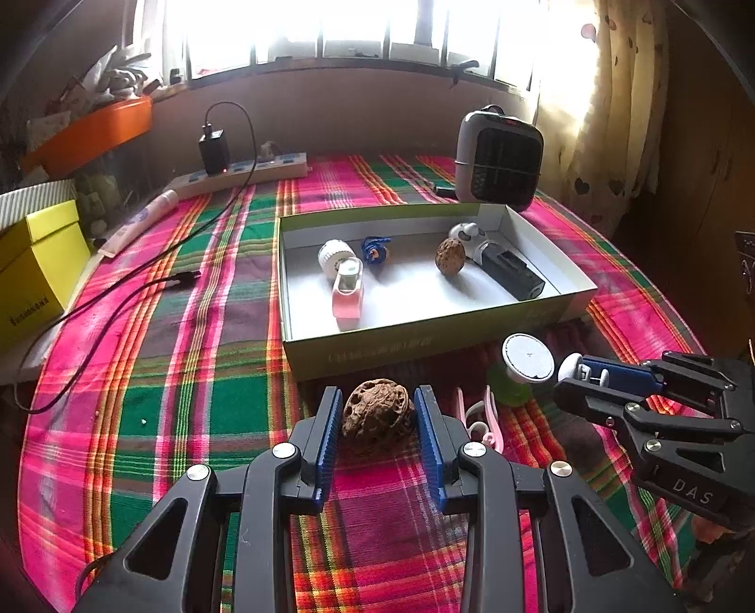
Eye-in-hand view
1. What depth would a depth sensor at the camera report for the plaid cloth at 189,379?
15.7 cm
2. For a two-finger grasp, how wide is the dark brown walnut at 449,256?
2.4 cm
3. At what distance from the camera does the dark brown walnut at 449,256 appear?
22.1 cm
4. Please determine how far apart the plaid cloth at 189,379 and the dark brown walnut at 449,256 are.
20.9 cm
